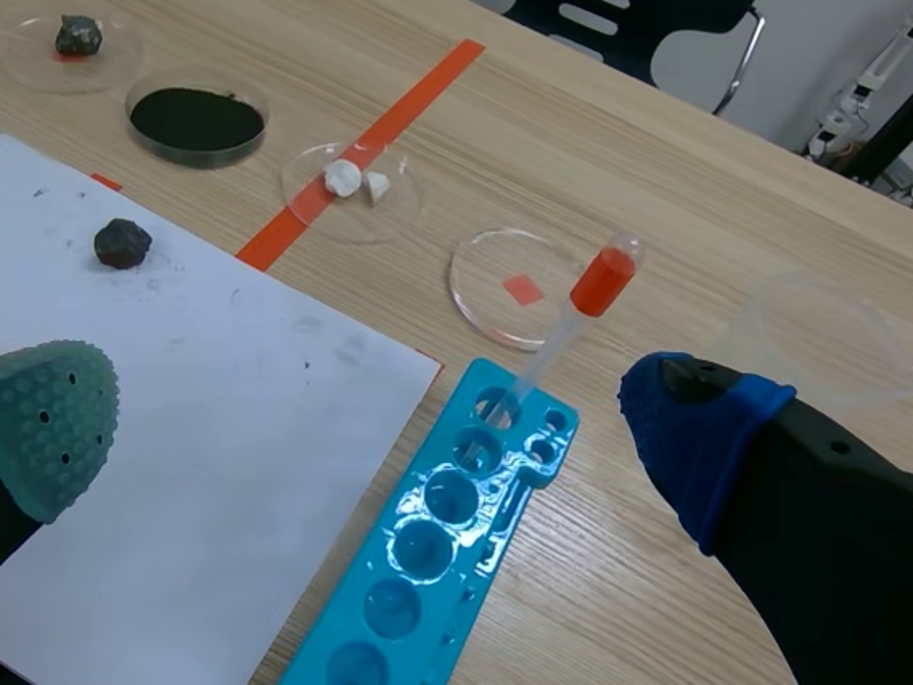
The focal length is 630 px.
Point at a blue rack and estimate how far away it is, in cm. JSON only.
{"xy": [367, 674], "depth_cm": 19.5}
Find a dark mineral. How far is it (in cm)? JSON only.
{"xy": [121, 243], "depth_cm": 32.8}
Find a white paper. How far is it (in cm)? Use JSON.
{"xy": [267, 404], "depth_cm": 31.4}
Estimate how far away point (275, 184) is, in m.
0.401
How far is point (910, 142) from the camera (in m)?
1.602
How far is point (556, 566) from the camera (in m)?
0.301
